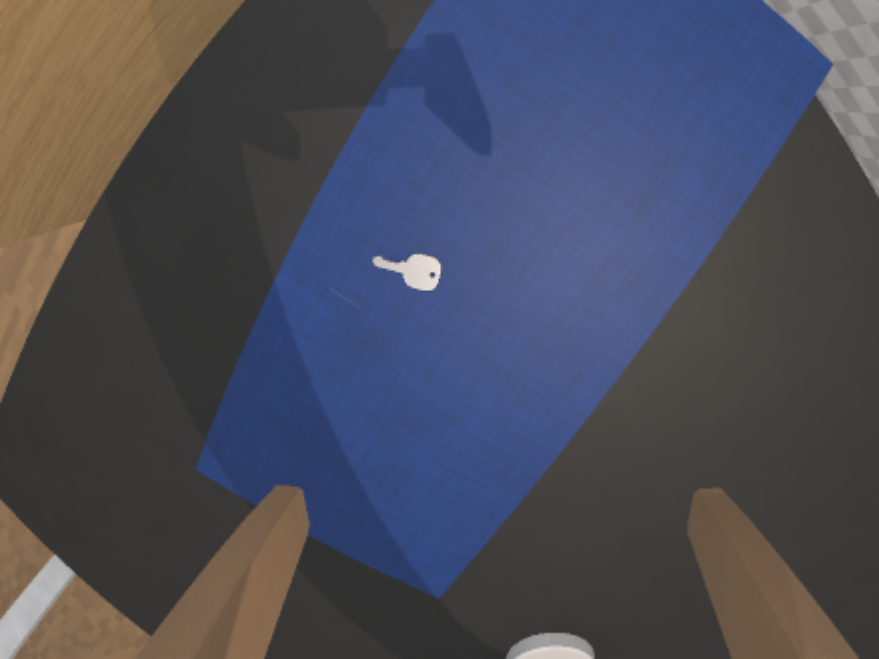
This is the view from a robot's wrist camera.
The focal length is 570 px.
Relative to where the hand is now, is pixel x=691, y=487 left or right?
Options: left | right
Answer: right
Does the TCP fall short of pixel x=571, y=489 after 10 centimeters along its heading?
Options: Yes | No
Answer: Yes
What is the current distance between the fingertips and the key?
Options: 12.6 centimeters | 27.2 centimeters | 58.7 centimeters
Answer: 27.2 centimeters
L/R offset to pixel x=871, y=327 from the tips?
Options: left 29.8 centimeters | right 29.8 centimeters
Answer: right 29.8 centimeters
